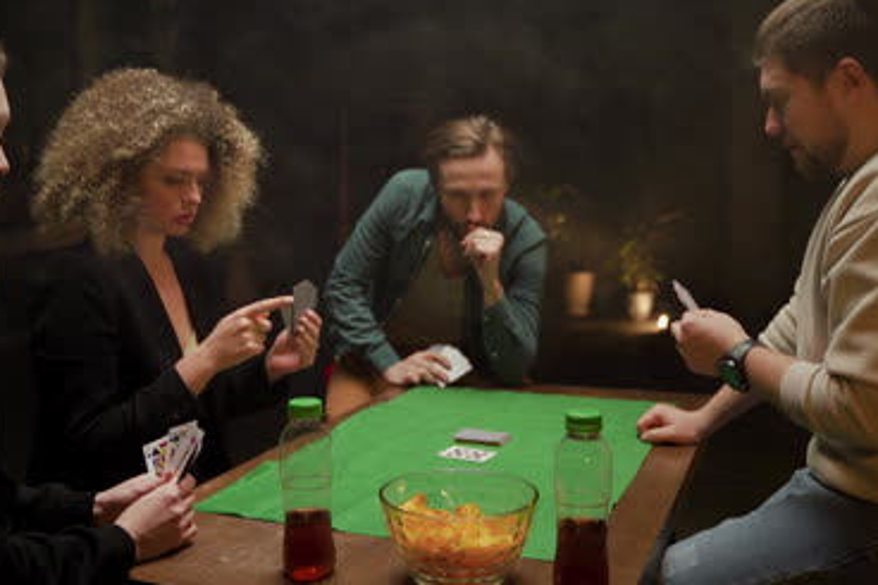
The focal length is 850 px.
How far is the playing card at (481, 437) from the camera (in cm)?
190.6
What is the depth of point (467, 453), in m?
1.791
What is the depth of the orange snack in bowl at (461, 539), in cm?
117.0
